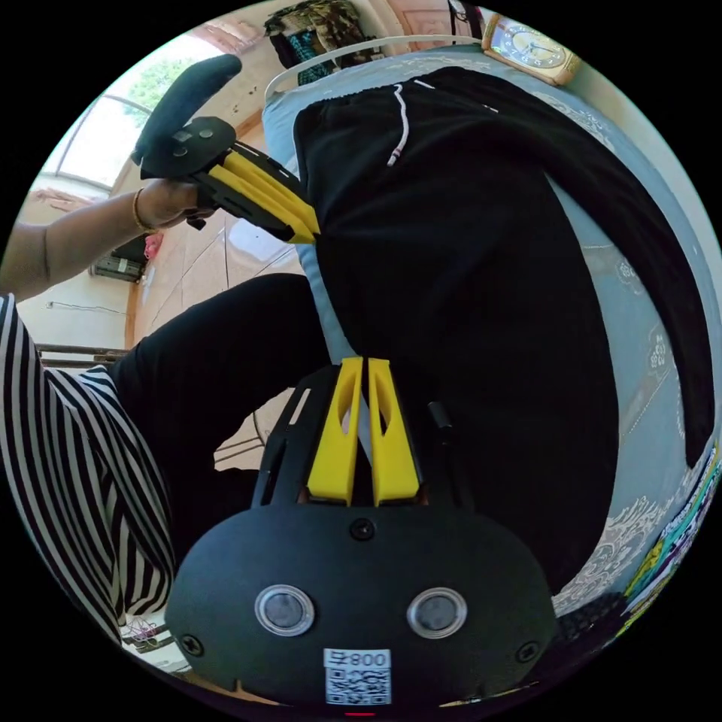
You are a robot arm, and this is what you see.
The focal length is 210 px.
Q: What depth would a depth sensor at the camera report for the surface at (525, 364)?
A: approx. 99 millimeters
Q: Say how far the surface at (484, 420) is from the surface at (323, 195).
A: approx. 204 millimeters
Q: The surface at (484, 420) vs the surface at (323, 195), which is nearer the lens?
A: the surface at (484, 420)
Q: quick check: the surface at (374, 353) or the surface at (280, 447) closer to cam?
A: the surface at (280, 447)
Q: depth from camera for the surface at (504, 463)
A: approx. 104 millimeters
Q: depth from camera for the surface at (244, 530)
A: approx. 41 millimeters
Q: How far do you reckon the surface at (280, 447) is from the surface at (374, 353)?
A: approx. 83 millimeters
